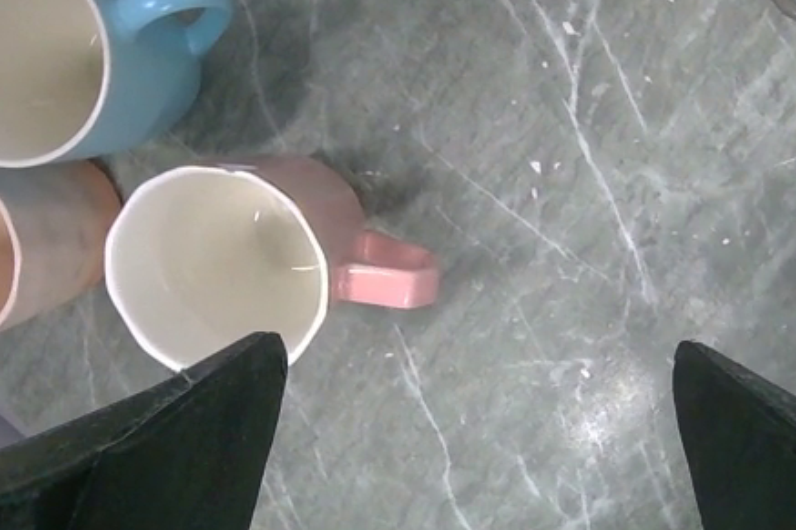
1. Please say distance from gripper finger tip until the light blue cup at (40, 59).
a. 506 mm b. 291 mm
b. 291 mm
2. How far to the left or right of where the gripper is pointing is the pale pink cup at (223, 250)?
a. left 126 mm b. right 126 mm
a. left 126 mm
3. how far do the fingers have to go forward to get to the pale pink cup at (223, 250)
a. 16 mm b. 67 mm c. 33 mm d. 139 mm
d. 139 mm
